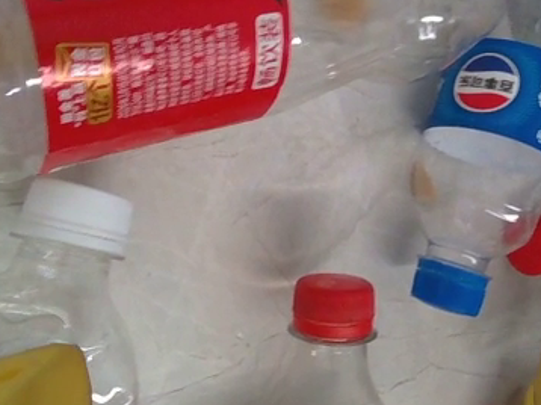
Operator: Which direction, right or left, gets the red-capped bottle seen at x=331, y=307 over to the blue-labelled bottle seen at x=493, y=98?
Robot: right
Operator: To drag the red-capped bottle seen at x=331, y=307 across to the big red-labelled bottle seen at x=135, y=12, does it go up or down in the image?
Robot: up
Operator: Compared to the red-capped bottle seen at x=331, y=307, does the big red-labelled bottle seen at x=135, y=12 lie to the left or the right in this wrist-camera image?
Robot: left
